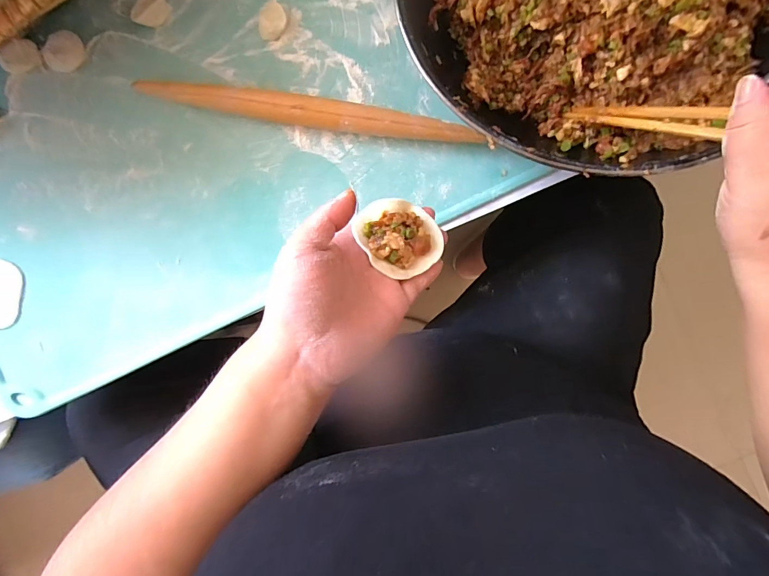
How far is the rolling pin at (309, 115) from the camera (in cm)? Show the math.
Opposite edges: (132, 85), (485, 137)
Real span ≈ 32.7 cm
Span in pixels = √((485 − 132)² + (137 − 85)²) = 357 px
Focal length ≈ 410 px
Distance from the camera = focal length × real span ÷ span in pixels = 410 × 32.7 ÷ 357 = 37.6 cm
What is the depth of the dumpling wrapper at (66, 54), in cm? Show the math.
Opposite edges: (40, 51), (86, 51)
Real span ≈ 4.3 cm
Span in pixels = 86 − 40 = 46 px
Distance from the camera = focal length × real span ÷ span in pixels = 410 × 4.3 ÷ 46 = 38.3 cm
